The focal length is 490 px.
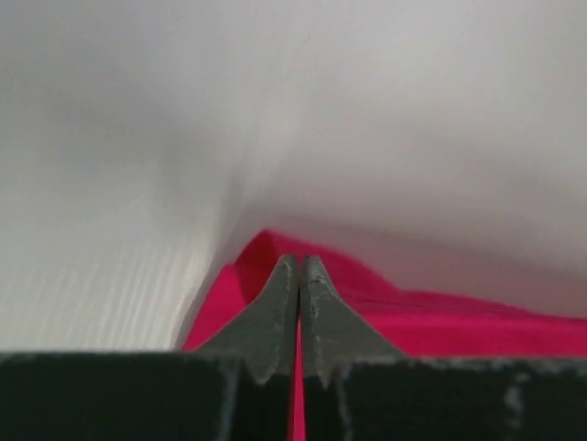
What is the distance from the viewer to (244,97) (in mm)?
187

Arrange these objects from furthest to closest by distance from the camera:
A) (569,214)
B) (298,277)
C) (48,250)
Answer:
(569,214), (48,250), (298,277)

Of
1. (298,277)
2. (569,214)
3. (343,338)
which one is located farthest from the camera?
(569,214)

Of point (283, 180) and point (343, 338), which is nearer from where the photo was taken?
point (343, 338)

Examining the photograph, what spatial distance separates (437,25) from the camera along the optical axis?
198mm

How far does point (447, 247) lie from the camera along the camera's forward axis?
22.0cm

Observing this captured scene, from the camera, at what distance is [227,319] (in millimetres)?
202

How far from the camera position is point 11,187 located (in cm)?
17.5

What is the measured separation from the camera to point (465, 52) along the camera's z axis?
0.667ft

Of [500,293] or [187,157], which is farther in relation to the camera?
[500,293]

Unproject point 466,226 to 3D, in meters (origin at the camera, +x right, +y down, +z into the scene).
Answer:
(0.077, 0.002, 0.220)

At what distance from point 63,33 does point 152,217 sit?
71 mm

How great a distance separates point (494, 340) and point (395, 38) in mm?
138

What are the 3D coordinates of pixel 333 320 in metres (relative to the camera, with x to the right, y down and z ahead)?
(0.007, 0.019, 0.094)

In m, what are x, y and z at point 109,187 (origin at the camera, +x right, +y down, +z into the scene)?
(-0.068, -0.012, 0.182)

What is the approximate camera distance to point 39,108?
0.172 meters

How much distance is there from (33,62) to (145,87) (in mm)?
38

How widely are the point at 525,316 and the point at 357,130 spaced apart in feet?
0.395

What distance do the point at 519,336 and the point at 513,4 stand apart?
0.480 ft

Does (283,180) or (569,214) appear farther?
(569,214)

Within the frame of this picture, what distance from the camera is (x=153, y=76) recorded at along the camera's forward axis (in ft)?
0.585

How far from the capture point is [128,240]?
18.8cm

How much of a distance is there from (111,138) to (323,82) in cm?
8.3
